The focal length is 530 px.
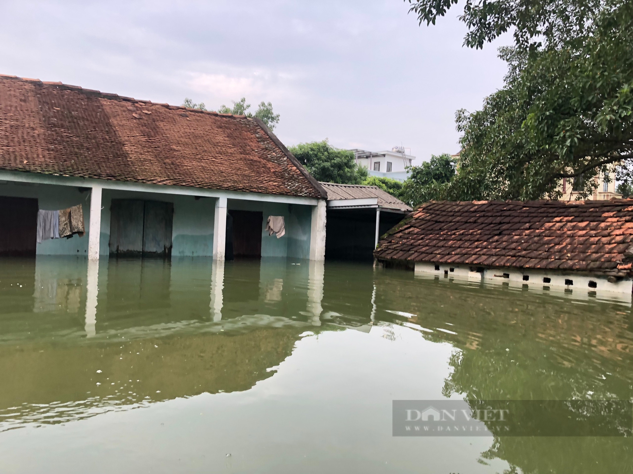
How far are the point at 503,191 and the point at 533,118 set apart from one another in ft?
17.9

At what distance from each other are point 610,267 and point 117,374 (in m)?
9.58

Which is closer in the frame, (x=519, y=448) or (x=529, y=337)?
(x=519, y=448)

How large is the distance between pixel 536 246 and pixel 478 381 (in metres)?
8.61

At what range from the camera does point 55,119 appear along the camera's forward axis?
1592 centimetres

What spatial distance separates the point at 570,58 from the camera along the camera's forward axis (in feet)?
41.9

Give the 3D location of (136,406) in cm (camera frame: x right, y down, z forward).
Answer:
(-120, 113, 353)

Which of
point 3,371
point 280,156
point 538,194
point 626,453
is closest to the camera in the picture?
point 626,453

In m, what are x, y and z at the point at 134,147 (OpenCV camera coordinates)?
(-5.52, -2.73, 16.17)

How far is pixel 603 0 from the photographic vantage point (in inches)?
467

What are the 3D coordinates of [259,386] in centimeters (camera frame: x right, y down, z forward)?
(-44, 115, 407)

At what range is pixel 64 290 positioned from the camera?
8.16 meters

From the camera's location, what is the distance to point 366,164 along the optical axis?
50.9 m

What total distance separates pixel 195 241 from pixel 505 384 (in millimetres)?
14665

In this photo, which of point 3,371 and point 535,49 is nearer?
point 3,371

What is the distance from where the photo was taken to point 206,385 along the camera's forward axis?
4023 mm

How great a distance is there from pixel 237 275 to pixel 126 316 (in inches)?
222

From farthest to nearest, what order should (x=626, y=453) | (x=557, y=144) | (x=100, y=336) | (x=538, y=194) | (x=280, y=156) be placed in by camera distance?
(x=280, y=156) > (x=538, y=194) > (x=557, y=144) > (x=100, y=336) > (x=626, y=453)

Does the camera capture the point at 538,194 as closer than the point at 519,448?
No

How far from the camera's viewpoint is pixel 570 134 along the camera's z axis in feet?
32.8

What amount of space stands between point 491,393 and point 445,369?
57 centimetres

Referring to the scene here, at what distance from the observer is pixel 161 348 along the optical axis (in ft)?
16.0

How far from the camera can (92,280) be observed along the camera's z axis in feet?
31.7
